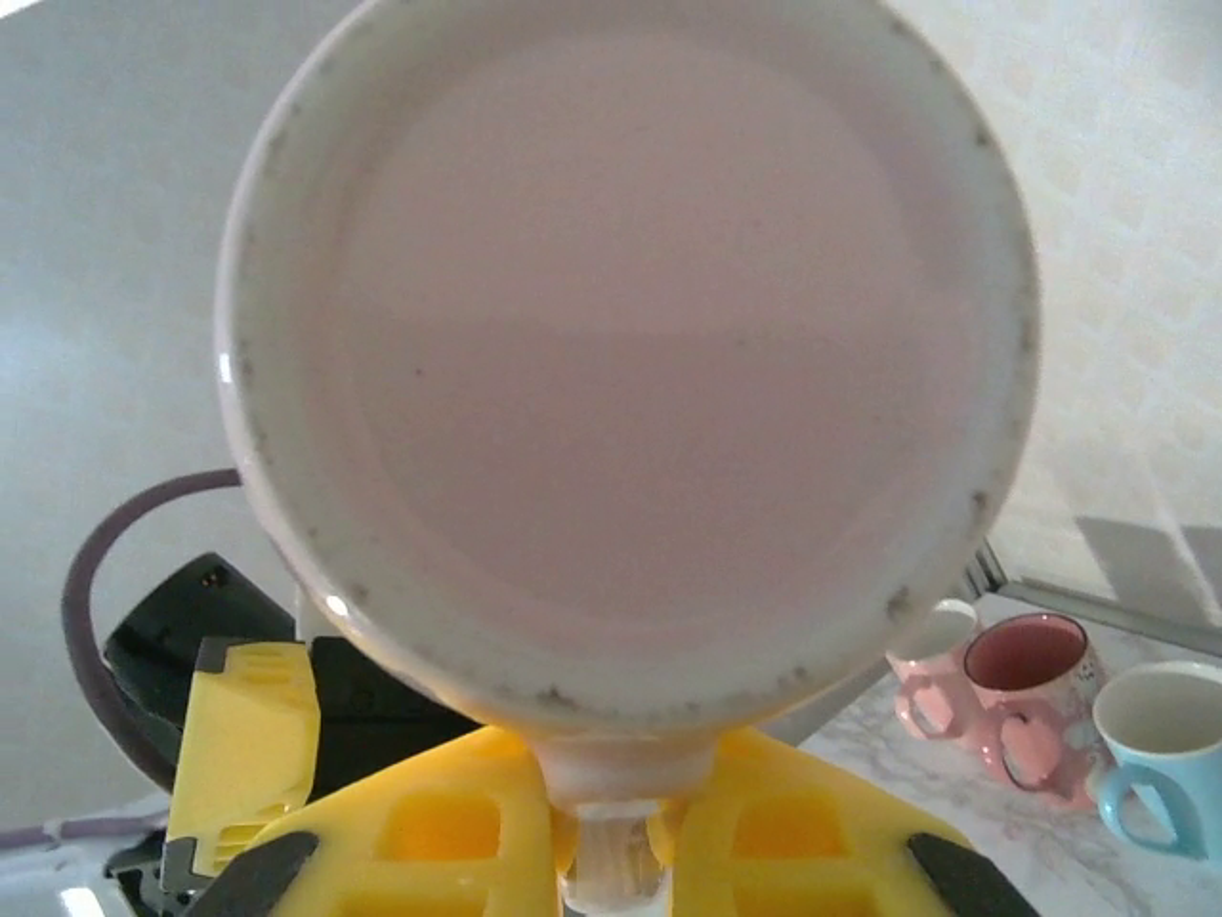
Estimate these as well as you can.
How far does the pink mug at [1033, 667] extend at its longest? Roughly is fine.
Probably 13 cm.
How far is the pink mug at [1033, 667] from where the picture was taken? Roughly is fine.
The depth is 57 cm.
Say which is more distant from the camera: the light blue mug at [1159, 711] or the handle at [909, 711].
That would be the handle.
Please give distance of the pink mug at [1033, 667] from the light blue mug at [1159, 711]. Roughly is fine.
It's about 9 cm.
